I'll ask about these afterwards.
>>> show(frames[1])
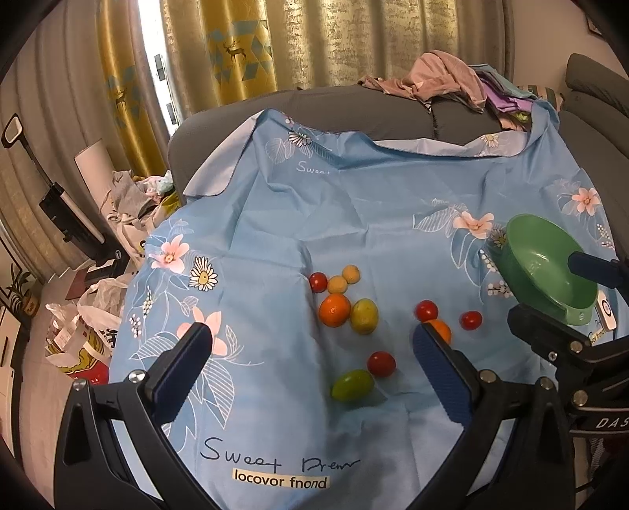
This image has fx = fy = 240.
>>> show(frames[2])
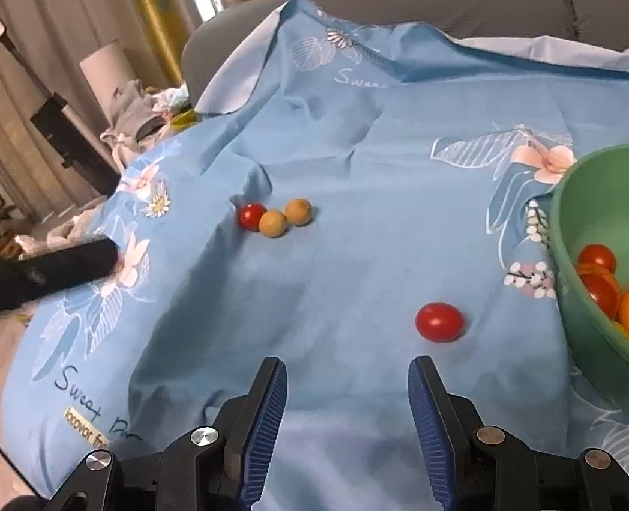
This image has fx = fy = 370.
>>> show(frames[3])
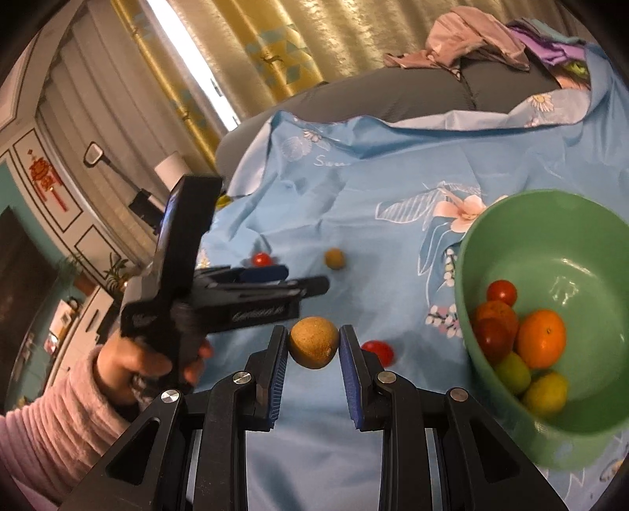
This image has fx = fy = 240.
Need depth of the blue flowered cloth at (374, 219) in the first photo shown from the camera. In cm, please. 39.8cm
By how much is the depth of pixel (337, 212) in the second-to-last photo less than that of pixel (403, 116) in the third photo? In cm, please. 8.4cm
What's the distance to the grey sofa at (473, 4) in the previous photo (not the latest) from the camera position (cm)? 46.2cm
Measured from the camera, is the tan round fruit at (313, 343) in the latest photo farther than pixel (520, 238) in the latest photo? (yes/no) No
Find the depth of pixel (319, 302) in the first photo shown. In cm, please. 32.5cm
